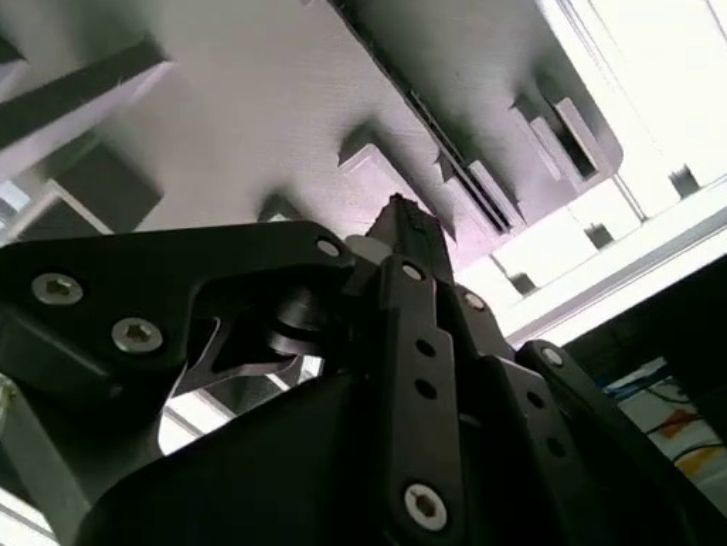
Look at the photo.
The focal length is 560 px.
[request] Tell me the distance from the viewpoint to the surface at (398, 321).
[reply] Approx. 3.9 in
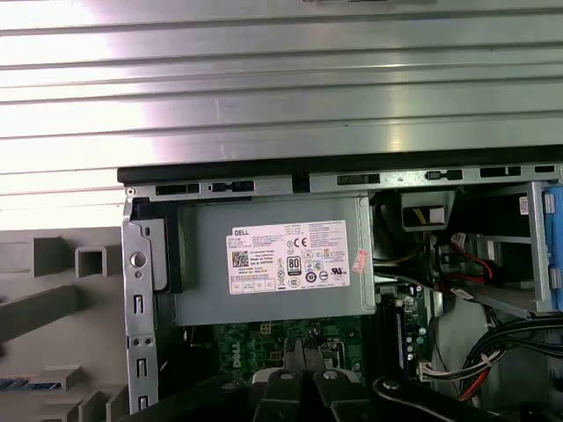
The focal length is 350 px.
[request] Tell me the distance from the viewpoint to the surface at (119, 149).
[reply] Approx. 14.9 in
